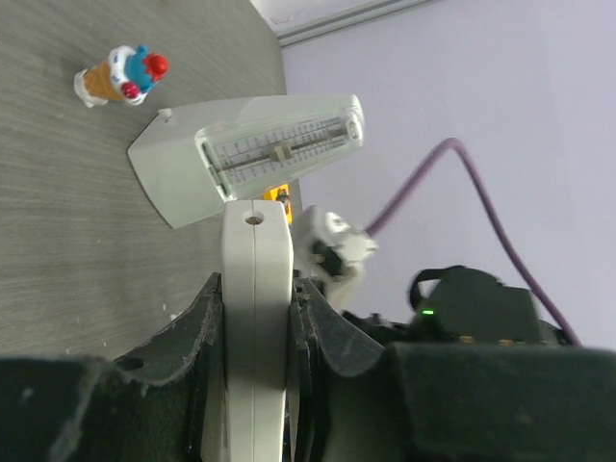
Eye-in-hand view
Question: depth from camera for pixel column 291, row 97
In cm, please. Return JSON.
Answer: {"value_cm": 37.5}

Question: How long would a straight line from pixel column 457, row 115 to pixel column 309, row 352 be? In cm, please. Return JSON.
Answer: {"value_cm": 85.4}

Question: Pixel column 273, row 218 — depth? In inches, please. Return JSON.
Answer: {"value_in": 5.0}

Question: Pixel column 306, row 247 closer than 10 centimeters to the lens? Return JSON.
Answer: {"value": false}

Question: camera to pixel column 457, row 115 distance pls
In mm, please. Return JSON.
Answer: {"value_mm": 849}

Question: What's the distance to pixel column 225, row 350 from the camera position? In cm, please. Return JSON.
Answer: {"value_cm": 12.2}

